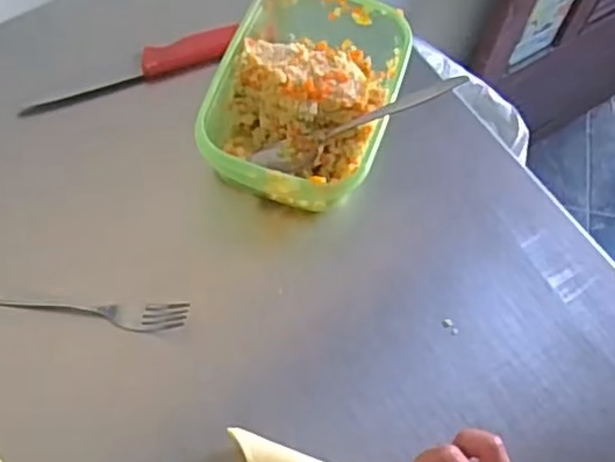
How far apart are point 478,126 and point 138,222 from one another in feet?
0.96

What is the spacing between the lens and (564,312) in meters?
0.56

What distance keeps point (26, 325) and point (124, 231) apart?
10.2cm

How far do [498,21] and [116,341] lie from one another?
79.4 centimetres

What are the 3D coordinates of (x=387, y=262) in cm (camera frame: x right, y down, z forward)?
(6.2, 2.4, 57.2)

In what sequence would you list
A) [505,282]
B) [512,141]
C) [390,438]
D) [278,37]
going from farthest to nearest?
[512,141], [278,37], [505,282], [390,438]

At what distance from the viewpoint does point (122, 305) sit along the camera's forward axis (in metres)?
0.53

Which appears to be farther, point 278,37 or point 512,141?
point 512,141

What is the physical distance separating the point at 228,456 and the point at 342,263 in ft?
0.55

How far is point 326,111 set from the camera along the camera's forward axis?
572 mm

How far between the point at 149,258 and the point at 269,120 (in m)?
0.14

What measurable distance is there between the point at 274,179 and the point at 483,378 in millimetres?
207

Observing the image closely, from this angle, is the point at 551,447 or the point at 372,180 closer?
the point at 551,447

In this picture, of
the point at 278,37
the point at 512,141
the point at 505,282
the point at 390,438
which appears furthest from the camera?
the point at 512,141

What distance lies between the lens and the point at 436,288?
562mm

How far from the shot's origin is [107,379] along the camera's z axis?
1.667ft

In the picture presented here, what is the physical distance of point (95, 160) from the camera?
602mm

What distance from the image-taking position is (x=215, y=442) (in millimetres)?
498

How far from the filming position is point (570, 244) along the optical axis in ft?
1.93

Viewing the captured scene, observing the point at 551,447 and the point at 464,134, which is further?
the point at 464,134

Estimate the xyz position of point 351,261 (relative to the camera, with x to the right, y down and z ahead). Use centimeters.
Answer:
(3.4, 2.3, 57.2)

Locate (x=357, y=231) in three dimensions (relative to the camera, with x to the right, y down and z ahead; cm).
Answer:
(3.9, 0.0, 58.3)

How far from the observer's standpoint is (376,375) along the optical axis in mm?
531
